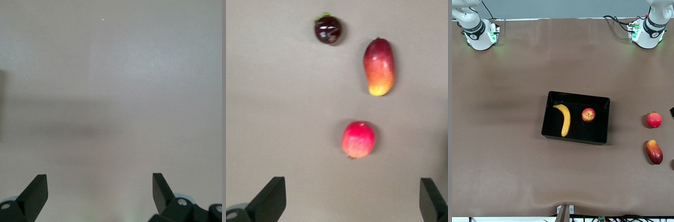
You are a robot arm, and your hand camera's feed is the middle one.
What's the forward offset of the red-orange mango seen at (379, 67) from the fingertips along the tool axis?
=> 321 mm
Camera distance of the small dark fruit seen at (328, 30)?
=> 484 mm
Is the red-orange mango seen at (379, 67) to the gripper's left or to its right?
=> right
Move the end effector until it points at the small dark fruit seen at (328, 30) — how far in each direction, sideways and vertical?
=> left: 71 mm, then up: 188 mm
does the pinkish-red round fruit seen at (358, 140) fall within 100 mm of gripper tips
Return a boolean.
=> false
